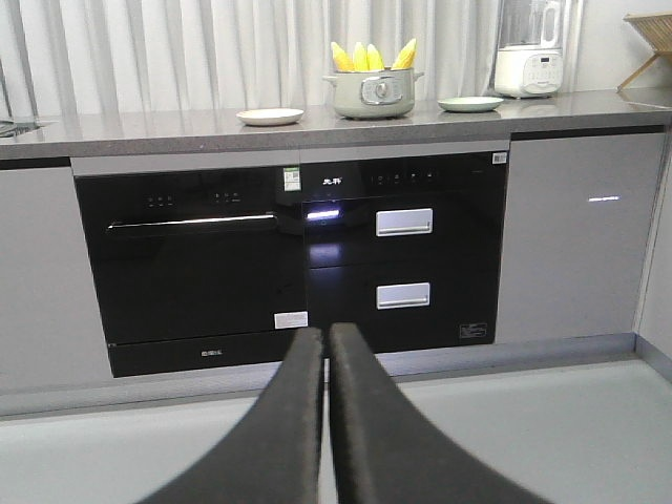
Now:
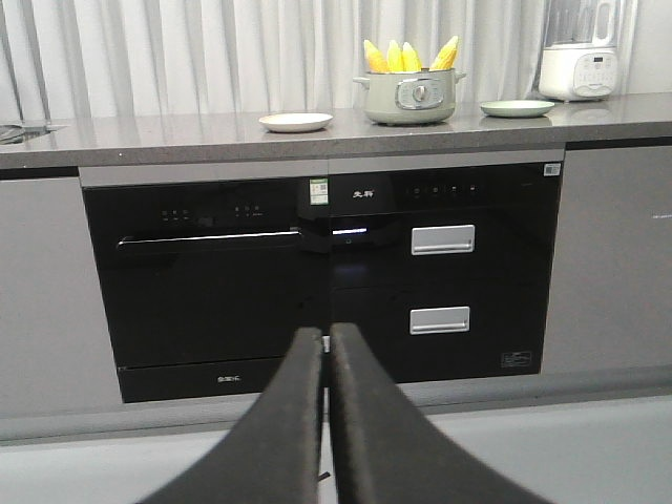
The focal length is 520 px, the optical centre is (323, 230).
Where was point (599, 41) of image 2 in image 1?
[546, 43]
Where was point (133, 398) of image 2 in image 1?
[123, 372]
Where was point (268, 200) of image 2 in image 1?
[245, 187]
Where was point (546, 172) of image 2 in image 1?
[494, 160]
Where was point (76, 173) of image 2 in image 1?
[68, 163]
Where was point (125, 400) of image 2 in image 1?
[115, 375]
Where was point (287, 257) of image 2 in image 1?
[263, 240]
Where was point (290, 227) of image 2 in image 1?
[266, 211]
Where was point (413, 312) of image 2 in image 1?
[379, 288]
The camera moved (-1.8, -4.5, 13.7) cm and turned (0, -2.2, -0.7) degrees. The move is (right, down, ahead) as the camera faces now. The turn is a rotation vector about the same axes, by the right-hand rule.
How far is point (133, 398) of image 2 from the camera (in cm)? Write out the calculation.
Match in image 1: (123, 372)
Lens distortion: small
Corrected for the turn = (123, 372) rotated by (0, 2.2, 0.7) degrees = (144, 368)
Disparity in y = 368 − 398 = -30 px
Pixels from centre = 368 − 230 = 138 px
Depth = (focal length × move down − pixels from centre × move ahead) / disparity = (520 × (-4.5) − 138 × 13.7) / (-30) = (-2340 − 1890.6) / (-30) = -4230.6 / (-30) = 141.0 cm
